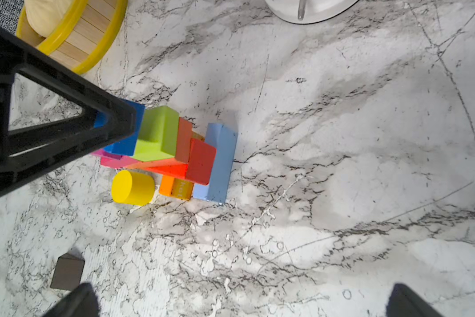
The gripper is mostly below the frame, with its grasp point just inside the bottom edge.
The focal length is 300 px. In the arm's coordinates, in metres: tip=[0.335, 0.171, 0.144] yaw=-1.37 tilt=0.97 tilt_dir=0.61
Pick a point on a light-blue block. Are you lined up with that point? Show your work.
Light-blue block: pixel (221, 137)
Going straight down, the gripper lands at: (337, 282)
Gap right in the image ≈ -0.077 m
Gap up in the image ≈ 0.103 m
Image right, in the arm's axes = (cos(yaw), sin(yaw)) = (cos(-1.37), sin(-1.37)) = (0.199, -0.980)
Image up, in the arm's axes = (-sin(yaw), cos(yaw)) = (0.980, 0.199)
Move = gap right * image right + gap up * image up = -0.077 * (0.199, -0.980) + 0.103 * (0.980, 0.199) = (0.086, 0.096) m
Goal = tip + move = (0.335, 0.171) + (0.086, 0.096) = (0.421, 0.267) m
Distance to move = sqrt(0.086^2 + 0.096^2) = 0.129 m
Lined up (within 0.02 m)? 0.129 >= 0.02, so no
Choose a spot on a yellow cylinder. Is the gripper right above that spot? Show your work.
Yellow cylinder: pixel (132, 189)
Going straight down, the gripper lands at: (337, 282)
Gap right in the image ≈ -0.174 m
Gap up in the image ≈ 0.073 m
Image right, in the arm's axes = (cos(yaw), sin(yaw)) = (cos(-1.37), sin(-1.37)) = (0.199, -0.980)
Image up, in the arm's axes = (-sin(yaw), cos(yaw)) = (0.980, 0.199)
Move = gap right * image right + gap up * image up = -0.174 * (0.199, -0.980) + 0.073 * (0.980, 0.199) = (0.037, 0.185) m
Goal = tip + move = (0.335, 0.171) + (0.037, 0.185) = (0.372, 0.356) m
Distance to move = sqrt(0.037^2 + 0.185^2) = 0.189 m
Lined up (within 0.02 m)? 0.189 >= 0.02, so no
